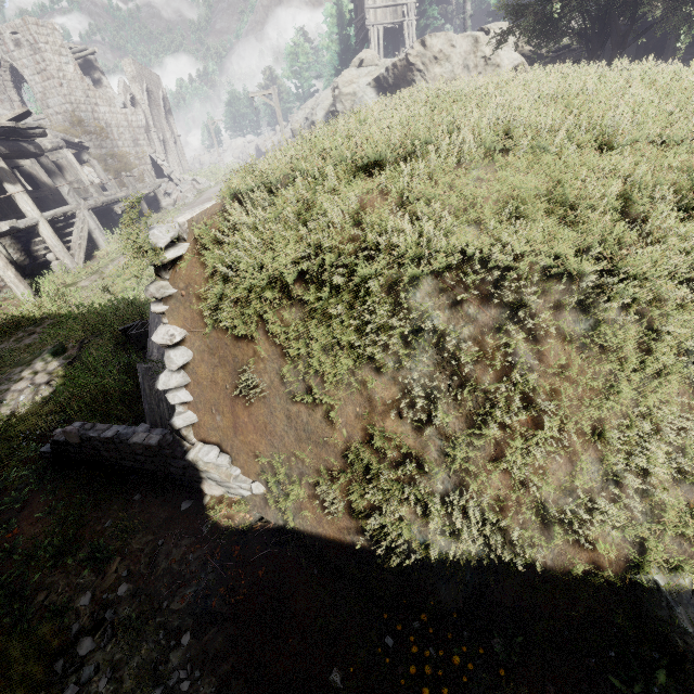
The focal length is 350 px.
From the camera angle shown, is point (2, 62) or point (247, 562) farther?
point (2, 62)

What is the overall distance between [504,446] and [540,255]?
1.49 metres

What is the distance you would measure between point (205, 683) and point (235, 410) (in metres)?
2.35

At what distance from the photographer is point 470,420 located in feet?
9.27

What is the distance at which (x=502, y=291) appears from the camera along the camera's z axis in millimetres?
2664

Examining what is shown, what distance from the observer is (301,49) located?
49.2m

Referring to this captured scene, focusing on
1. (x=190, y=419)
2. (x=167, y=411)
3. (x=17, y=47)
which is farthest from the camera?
(x=17, y=47)

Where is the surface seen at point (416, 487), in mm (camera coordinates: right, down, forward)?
(573, 1150, 2842)

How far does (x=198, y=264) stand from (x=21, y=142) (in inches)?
572

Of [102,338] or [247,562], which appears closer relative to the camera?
[247,562]

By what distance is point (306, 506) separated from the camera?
3660 millimetres

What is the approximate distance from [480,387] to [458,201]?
1544mm

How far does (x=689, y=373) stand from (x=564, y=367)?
0.76 meters

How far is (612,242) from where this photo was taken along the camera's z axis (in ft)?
8.27

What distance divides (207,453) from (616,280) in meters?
4.20

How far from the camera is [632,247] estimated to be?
97.1 inches

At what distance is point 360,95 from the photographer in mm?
19688

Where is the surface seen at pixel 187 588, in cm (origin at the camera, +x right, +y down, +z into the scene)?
(-164, 247, 355)

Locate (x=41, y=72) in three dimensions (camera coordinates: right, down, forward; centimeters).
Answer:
(-1834, -1651, 2084)

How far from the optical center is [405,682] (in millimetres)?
2666

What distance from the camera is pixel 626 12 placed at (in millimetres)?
10281

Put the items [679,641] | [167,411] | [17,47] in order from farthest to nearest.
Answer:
1. [17,47]
2. [167,411]
3. [679,641]
